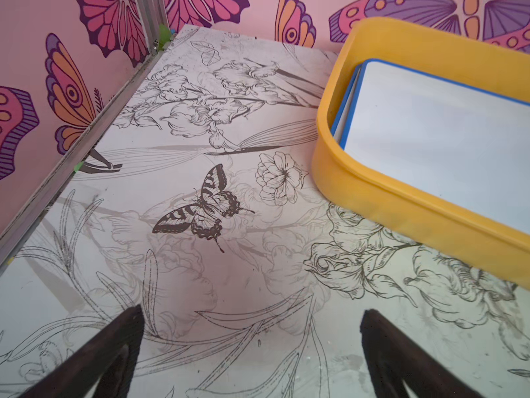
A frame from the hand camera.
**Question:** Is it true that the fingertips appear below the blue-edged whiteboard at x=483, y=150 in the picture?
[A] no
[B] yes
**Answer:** B

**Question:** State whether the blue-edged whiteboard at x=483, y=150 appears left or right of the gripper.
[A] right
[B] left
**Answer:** A

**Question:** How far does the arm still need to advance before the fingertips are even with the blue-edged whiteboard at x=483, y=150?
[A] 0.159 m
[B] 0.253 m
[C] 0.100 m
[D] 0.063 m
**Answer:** A

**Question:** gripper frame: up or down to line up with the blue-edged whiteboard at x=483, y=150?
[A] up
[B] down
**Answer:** A

